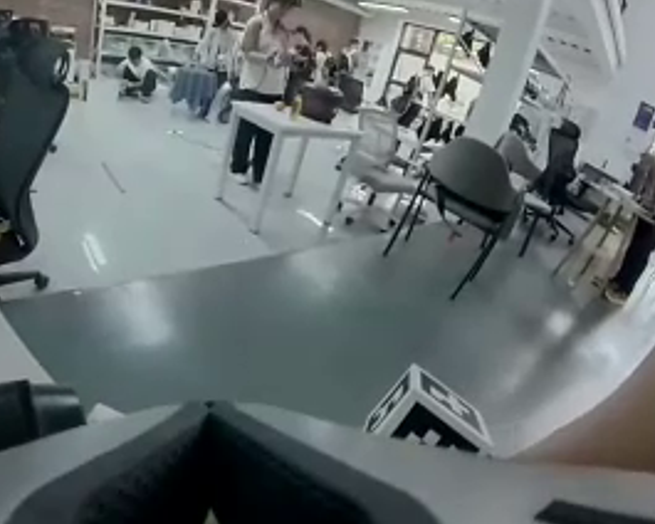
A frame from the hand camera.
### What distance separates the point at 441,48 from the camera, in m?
Maybe 4.562 m.

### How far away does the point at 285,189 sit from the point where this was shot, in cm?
327.7 cm.

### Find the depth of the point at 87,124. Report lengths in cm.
Somewhere near 312.9 cm.

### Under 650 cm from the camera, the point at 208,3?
yes

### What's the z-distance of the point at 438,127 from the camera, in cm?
359.6 cm from the camera.

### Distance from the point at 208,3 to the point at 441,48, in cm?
Estimated: 311.1 cm.

